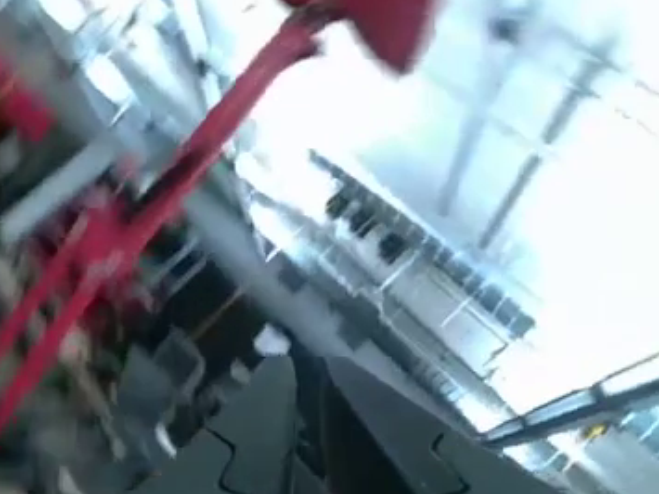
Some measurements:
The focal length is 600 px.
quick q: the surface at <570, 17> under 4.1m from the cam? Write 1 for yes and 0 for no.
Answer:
1
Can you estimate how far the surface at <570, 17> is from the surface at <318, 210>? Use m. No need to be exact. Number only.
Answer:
2.7
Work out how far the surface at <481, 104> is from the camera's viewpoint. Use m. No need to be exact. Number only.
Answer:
3.6
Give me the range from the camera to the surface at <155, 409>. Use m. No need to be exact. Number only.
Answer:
2.2
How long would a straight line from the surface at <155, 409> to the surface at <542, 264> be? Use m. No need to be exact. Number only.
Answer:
2.7
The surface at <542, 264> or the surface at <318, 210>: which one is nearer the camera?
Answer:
surface at <542, 264>
